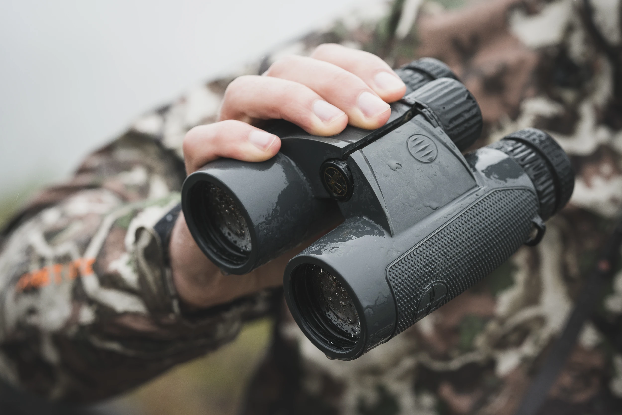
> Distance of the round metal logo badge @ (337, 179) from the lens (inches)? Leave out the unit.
12.8
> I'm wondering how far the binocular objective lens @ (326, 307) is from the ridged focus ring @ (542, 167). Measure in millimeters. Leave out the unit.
124
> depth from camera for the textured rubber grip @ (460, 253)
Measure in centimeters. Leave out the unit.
31.2
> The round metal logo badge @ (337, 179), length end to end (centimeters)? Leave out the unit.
1.9
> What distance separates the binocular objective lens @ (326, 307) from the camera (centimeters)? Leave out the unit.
32.0
